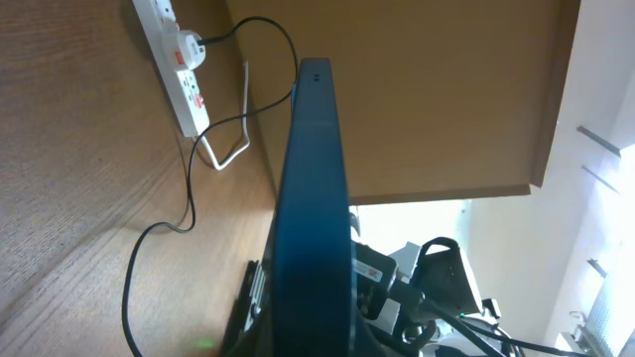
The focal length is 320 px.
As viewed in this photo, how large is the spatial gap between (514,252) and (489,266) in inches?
10.66

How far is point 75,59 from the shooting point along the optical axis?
31.5 centimetres

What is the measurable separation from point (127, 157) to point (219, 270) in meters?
0.28

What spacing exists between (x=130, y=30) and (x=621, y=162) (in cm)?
335.7

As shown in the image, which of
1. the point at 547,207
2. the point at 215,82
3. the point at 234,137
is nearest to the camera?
the point at 215,82

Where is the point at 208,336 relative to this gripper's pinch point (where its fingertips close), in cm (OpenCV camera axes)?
(-2.0, -0.4, -3.5)

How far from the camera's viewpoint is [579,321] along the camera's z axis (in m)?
3.05

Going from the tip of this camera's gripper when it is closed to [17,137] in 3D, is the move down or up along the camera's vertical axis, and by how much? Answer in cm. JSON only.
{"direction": "up", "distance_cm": 6.7}

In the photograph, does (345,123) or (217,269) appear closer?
(217,269)

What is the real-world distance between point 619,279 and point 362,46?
10.611 feet

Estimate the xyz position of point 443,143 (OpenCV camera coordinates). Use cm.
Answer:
(35.0, -10.1, 90.1)

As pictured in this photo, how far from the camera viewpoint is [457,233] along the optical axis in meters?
3.08

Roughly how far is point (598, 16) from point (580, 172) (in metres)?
1.21

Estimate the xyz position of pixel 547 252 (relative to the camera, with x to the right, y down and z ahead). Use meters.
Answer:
(2.219, 0.709, 3.091)

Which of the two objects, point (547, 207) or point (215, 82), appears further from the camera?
point (547, 207)

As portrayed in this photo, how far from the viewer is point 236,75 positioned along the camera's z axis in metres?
0.78

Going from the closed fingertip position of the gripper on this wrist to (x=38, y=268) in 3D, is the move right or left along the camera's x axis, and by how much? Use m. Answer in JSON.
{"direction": "left", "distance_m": 0.224}

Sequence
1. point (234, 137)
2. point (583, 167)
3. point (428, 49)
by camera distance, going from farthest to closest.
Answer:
point (583, 167) → point (428, 49) → point (234, 137)

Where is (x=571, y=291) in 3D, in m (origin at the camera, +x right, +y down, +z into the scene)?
(2.481, 1.098, 3.127)

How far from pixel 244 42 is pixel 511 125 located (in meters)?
0.73

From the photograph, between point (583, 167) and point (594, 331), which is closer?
point (583, 167)

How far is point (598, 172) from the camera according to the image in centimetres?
269.3

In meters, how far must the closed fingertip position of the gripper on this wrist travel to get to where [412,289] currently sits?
0.13

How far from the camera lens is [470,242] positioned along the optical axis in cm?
312.0

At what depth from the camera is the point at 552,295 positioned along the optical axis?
3314 mm

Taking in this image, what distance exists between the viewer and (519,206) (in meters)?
2.92

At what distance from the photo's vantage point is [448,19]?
28.95 inches
